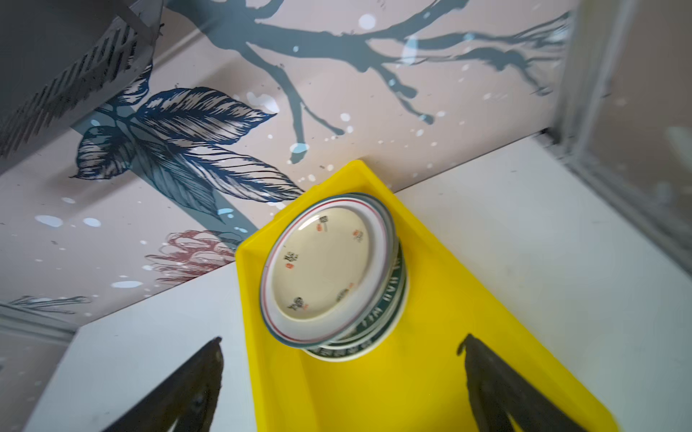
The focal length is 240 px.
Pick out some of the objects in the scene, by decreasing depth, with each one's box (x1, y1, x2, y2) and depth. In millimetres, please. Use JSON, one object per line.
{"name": "white plate", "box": [270, 207, 370, 320], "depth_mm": 334}
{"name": "yellow plastic bin", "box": [236, 161, 618, 432], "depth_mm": 274}
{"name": "white plate", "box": [260, 196, 394, 347], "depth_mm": 267}

